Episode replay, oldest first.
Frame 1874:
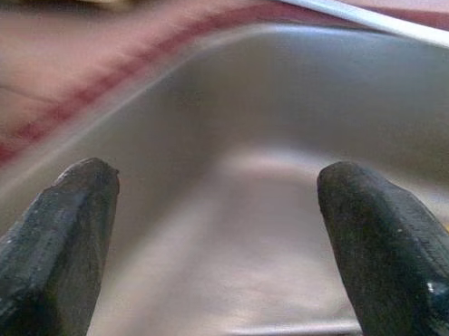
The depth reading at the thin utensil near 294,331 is 9.9 inches.
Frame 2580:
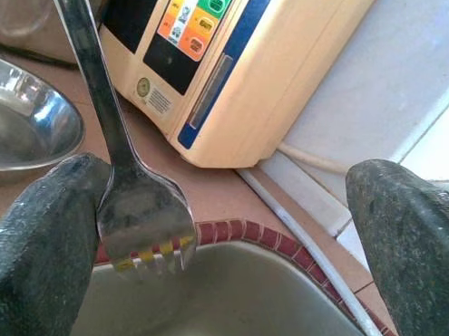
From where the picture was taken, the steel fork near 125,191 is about 3.7 inches away.
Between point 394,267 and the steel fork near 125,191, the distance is 2.6 inches.
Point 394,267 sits 3.1 inches from the camera.
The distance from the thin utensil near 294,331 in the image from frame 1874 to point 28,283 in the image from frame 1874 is 9.2 inches.
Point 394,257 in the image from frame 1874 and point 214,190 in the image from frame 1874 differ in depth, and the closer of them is point 394,257 in the image from frame 1874.
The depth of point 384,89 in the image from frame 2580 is 15.1 inches.
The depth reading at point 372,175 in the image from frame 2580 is 3.6 inches.
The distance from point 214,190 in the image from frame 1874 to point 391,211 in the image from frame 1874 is 10.7 inches.
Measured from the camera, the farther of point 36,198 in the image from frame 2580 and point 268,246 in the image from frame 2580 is point 268,246 in the image from frame 2580.
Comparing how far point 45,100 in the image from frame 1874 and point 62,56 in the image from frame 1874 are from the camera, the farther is point 62,56 in the image from frame 1874.
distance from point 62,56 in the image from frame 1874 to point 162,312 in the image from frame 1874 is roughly 7.9 inches
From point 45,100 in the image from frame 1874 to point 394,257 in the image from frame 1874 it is 8.0 inches.
